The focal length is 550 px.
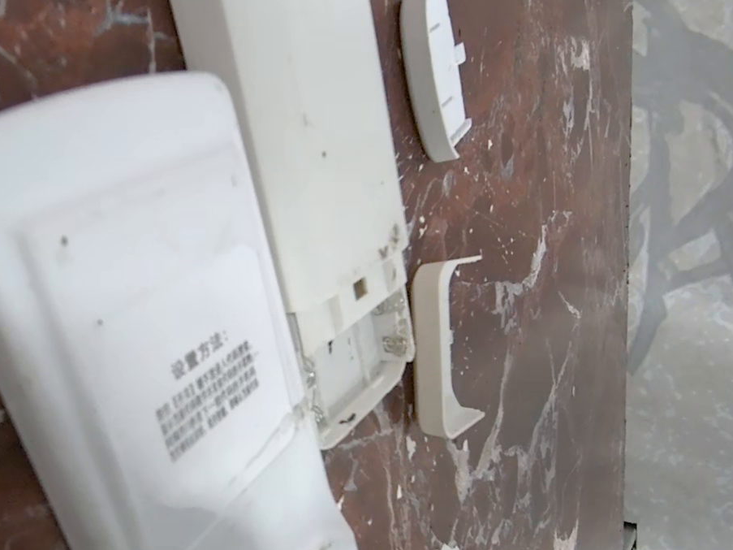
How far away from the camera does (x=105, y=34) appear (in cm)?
9.3

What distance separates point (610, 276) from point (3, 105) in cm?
49.0

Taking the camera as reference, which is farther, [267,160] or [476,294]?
[476,294]

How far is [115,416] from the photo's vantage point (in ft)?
0.233

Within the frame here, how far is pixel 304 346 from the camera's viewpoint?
4.61 inches

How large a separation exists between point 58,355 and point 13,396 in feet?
0.037

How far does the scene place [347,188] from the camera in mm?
128

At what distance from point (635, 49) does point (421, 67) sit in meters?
0.499

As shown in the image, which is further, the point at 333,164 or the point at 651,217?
the point at 651,217

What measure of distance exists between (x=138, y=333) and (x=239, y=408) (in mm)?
27

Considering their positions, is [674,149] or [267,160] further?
[674,149]

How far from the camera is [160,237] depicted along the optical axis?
7.9cm

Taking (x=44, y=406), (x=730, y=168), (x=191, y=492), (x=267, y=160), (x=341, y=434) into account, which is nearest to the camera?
(x=44, y=406)

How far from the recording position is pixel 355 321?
13.8 cm

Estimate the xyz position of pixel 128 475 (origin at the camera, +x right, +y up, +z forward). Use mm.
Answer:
(-35, -28, 73)

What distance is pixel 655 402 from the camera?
616 millimetres

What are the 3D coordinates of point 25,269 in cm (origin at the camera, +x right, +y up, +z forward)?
(-4.1, 0.1, 5.9)

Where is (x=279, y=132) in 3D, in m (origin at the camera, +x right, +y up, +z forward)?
(-0.018, 0.025, 0.110)

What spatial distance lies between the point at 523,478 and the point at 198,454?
0.251m

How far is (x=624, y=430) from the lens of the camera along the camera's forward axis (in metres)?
0.571

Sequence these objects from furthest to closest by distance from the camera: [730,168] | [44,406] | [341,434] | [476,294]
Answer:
1. [730,168]
2. [476,294]
3. [341,434]
4. [44,406]

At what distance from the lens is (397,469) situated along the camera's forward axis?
18.5 cm

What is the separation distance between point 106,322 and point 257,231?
0.036m
